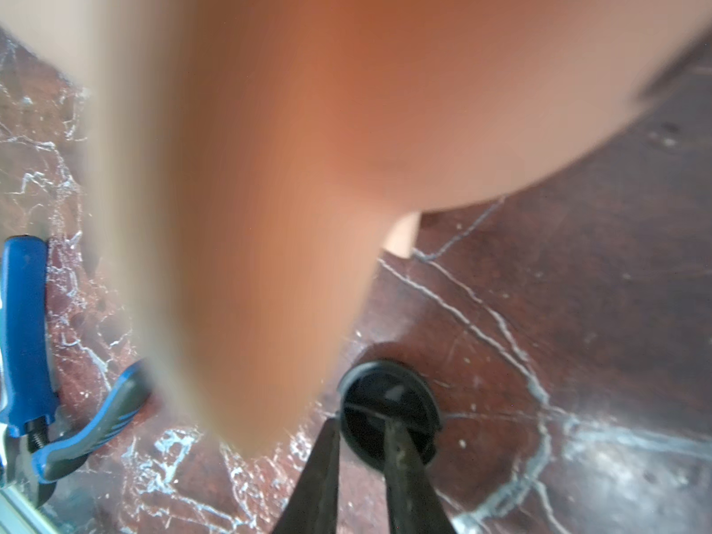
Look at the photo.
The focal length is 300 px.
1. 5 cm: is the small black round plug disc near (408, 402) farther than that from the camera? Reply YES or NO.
YES
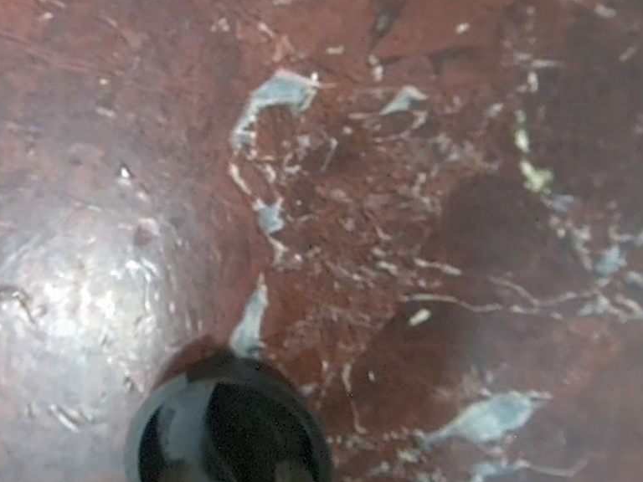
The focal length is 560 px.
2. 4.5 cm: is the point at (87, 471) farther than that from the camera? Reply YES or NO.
YES
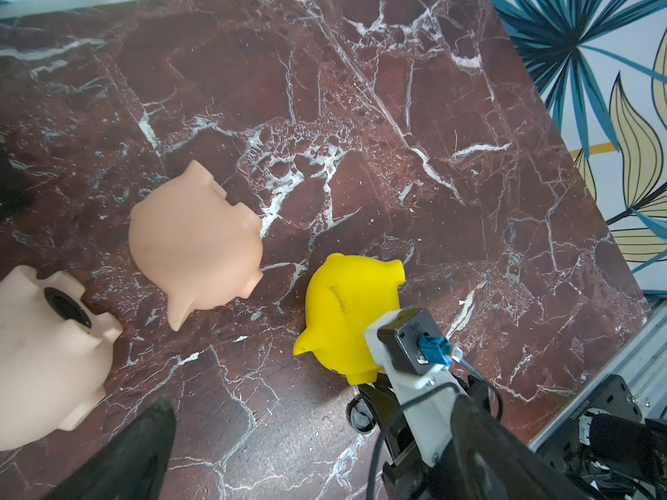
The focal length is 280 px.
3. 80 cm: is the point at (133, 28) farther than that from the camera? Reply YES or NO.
NO
